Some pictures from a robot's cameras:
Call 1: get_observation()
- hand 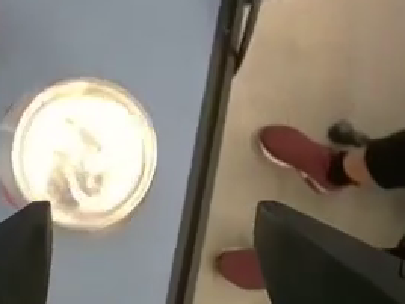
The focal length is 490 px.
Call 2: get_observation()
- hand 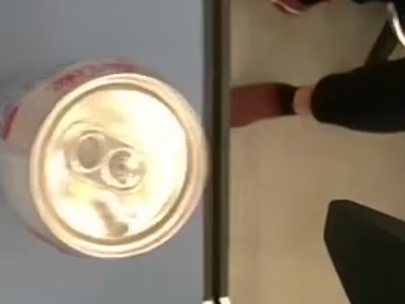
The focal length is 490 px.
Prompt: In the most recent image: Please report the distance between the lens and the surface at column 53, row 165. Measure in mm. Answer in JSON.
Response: {"estimate_mm": 134}

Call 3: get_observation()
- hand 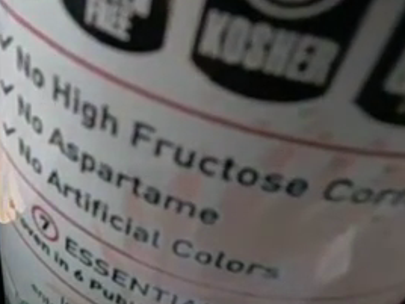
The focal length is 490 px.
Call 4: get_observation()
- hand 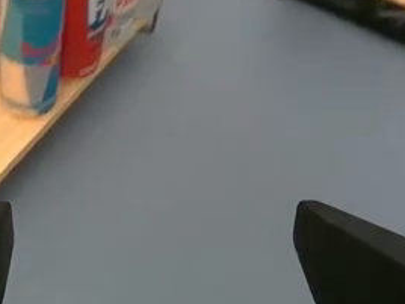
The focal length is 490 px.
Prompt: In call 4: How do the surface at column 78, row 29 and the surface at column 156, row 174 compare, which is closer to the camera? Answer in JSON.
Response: {"estimate": "surface at column 78, row 29"}

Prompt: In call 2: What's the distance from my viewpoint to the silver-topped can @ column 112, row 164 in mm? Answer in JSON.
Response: {"estimate_mm": 143}

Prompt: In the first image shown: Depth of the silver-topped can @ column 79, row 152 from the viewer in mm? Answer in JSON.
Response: {"estimate_mm": 180}

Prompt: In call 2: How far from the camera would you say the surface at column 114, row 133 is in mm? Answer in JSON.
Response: {"estimate_mm": 143}

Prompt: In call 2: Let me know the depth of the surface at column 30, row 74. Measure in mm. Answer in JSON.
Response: {"estimate_mm": 244}

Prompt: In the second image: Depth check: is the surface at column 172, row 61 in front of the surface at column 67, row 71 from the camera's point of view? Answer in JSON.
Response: {"estimate": false}

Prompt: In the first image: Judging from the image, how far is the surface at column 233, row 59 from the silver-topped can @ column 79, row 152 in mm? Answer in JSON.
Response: {"estimate_mm": 199}

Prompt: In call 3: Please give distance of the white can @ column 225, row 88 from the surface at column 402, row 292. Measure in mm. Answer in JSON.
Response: {"estimate_mm": 38}

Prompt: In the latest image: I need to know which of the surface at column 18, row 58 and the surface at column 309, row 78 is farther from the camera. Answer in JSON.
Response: {"estimate": "surface at column 309, row 78"}

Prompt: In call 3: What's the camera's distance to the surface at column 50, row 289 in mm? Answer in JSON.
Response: {"estimate_mm": 62}

